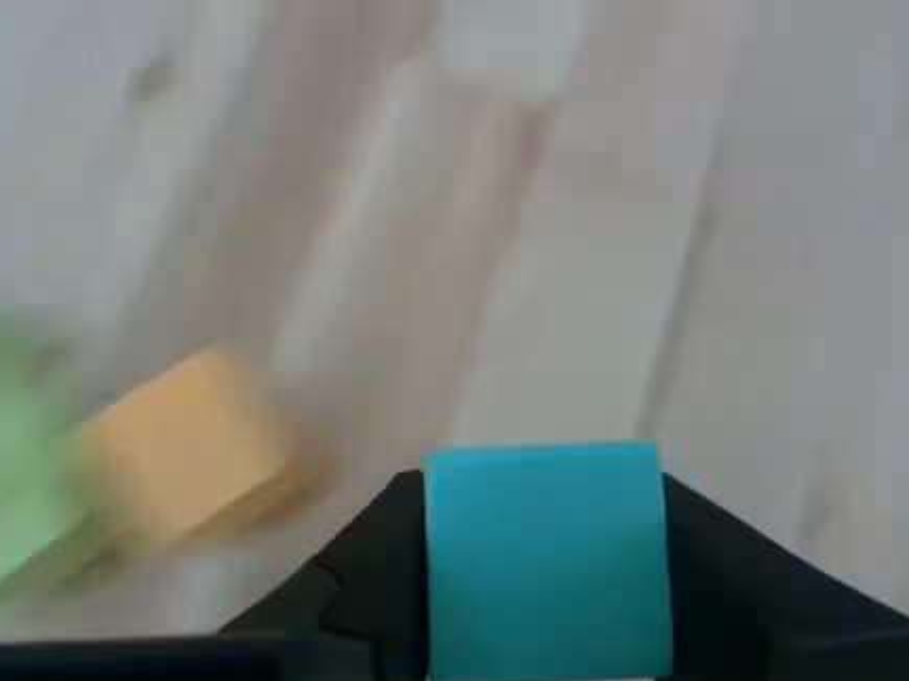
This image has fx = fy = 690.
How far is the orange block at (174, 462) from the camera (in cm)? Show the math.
Actual span ≈ 3.7 cm
Edge pixels: (106, 497), (276, 412)
Apparent span = √((276 - 106)² + (497 - 412)²) = 190 px
Depth = focal length × actual span / apparent span = 690 × 3.7 / 190 = 13.4 cm
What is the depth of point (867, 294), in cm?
16.7
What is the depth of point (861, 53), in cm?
17.9
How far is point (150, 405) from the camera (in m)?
0.130
